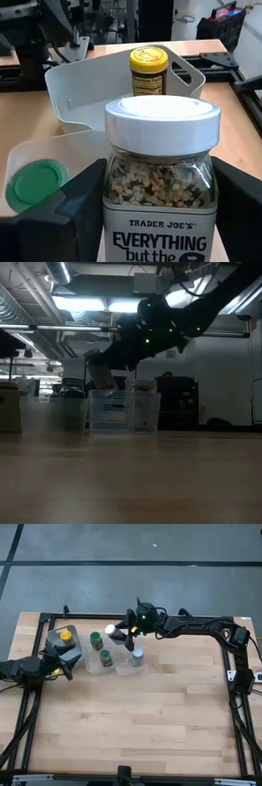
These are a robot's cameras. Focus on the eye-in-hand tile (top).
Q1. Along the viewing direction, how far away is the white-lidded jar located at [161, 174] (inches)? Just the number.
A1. 3.1

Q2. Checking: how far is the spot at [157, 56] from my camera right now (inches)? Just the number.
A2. 11.8

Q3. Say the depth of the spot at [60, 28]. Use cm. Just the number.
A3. 23.4

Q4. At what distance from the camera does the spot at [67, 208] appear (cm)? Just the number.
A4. 6.3

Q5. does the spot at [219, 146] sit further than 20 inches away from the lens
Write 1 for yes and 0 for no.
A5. 0

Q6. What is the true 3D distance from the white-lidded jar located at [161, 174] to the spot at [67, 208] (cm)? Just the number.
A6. 3.2

